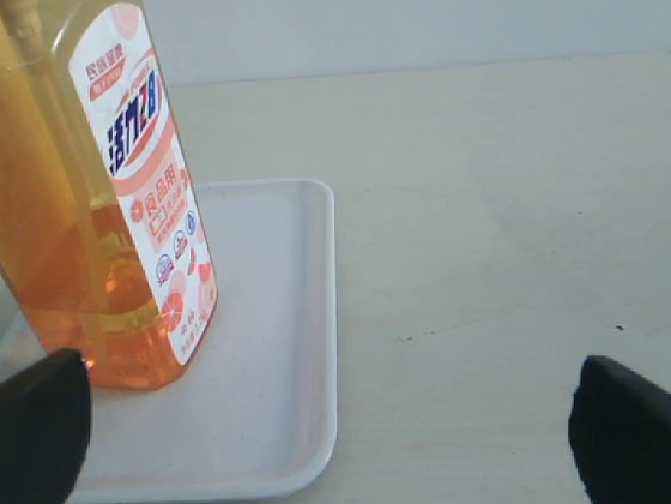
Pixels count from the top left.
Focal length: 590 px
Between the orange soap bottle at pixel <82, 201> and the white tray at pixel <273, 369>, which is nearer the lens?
That would be the orange soap bottle.

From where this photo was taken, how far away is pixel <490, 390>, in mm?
322 mm or so.

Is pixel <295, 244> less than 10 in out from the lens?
No

